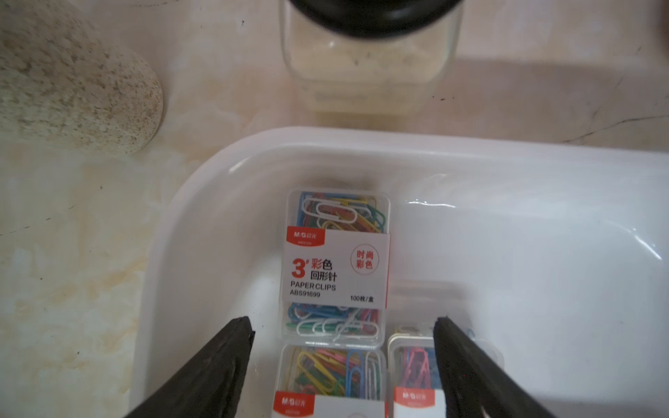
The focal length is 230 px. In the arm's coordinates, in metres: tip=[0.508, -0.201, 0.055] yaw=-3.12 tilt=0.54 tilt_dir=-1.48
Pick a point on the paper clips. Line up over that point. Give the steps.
Paper clips: pixel (336, 267)
Where the gripper would land: (337, 321)
Error right in the image ≈ -0.001 m
Error up in the image ≈ 0.023 m
Image right, in the arm's axes = (cos(yaw), sin(yaw)) = (cos(-3.12), sin(-3.12)) = (-1.000, -0.022)
Image up, in the arm's axes = (-sin(yaw), cos(yaw)) = (0.022, -1.000)
Move = error right × image right + error up × image up = -0.001 × (-1.000, -0.022) + 0.023 × (0.022, -1.000) = (0.002, -0.023) m
Target = tip + move = (0.508, -0.201) + (0.002, -0.023) = (0.510, -0.224) m
Distance to move = √(0.002² + (-0.023)²) = 0.023 m
Lined up before moving (within 0.02 m)? 0.023 ≥ 0.02, so no
